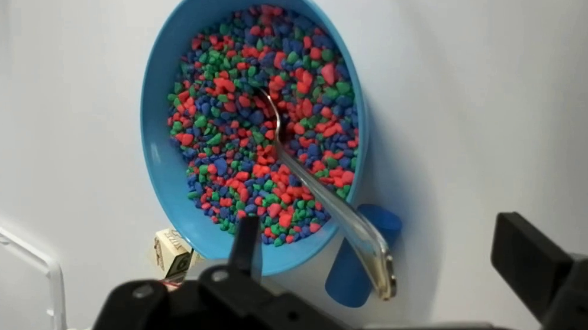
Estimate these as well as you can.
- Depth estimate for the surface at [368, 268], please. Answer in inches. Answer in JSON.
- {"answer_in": 6.6}
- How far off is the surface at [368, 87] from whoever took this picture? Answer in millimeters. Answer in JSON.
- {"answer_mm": 276}
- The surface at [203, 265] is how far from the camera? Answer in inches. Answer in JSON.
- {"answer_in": 14.0}
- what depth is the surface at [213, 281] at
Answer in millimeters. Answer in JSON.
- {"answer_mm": 111}
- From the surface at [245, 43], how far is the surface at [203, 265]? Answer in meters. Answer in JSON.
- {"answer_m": 0.182}
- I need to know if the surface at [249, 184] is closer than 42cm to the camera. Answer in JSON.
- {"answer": true}
